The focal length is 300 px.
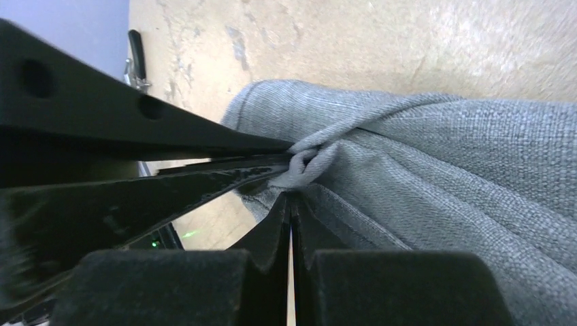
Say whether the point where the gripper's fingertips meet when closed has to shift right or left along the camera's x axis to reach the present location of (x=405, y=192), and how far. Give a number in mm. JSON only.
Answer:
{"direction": "right", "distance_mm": 43}

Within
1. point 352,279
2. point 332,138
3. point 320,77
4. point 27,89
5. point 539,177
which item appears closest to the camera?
point 352,279

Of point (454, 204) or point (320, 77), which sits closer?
point (454, 204)

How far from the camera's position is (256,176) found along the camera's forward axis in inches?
4.95

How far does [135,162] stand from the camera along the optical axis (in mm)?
101

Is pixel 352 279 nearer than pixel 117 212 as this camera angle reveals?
Yes

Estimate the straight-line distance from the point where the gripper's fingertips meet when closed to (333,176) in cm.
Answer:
2.8

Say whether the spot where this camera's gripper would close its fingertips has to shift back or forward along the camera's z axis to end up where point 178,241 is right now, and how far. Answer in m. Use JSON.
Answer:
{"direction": "forward", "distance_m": 0.216}

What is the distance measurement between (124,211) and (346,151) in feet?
0.274

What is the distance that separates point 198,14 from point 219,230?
18.8 centimetres

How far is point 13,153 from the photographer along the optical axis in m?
0.069

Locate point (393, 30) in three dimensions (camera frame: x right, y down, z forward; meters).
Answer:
(0.040, -0.055, 0.117)

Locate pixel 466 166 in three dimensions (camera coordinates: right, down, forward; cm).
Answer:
(5.6, -0.1, 9.5)

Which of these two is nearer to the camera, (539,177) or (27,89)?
(27,89)

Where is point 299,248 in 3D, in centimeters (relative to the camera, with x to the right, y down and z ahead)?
(0.1, 2.2, 8.0)

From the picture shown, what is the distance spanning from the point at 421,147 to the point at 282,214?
0.056 metres

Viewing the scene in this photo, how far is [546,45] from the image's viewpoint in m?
0.083

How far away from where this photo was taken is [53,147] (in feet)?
0.246

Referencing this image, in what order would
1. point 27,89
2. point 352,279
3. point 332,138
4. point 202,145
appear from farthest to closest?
point 332,138 → point 202,145 → point 27,89 → point 352,279

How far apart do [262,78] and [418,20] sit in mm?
103

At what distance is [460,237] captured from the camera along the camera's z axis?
95 millimetres

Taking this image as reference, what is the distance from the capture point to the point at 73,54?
0.434 metres

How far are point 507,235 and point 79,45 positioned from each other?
0.549m

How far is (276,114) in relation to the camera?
151 mm

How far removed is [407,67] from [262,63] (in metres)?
0.100

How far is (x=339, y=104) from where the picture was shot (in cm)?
12.7

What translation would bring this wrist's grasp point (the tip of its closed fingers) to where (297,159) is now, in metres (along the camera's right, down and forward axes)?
(0.003, -0.019, -0.015)
